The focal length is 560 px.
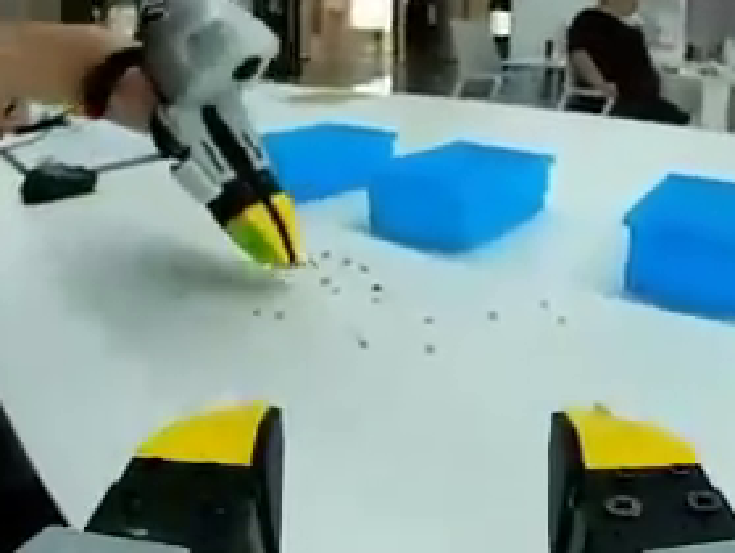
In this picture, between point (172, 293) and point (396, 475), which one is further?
point (172, 293)

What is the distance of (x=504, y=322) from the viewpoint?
1.121ft

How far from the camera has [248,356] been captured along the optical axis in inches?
12.25

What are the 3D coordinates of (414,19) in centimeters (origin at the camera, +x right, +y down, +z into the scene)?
(38.3, -213.6, 428.3)

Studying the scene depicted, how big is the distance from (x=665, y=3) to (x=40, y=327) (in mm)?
4200

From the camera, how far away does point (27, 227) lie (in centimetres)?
48.6

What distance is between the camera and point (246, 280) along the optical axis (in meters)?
0.402

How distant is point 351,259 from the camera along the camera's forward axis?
1.436 feet

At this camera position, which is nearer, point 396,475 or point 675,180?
point 396,475

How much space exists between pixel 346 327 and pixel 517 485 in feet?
0.514

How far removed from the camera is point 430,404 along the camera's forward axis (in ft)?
0.891

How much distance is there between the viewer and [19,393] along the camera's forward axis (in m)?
0.260

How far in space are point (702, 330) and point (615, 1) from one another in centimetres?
285.8

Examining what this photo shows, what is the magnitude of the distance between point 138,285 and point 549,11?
4946 mm

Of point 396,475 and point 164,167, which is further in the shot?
point 164,167

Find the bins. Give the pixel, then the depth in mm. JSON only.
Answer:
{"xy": [459, 196], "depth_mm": 427}

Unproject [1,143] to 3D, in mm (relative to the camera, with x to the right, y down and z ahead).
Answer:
(-697, -206, 865)

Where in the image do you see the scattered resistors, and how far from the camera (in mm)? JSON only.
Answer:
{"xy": [428, 319], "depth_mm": 350}

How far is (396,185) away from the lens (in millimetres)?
467
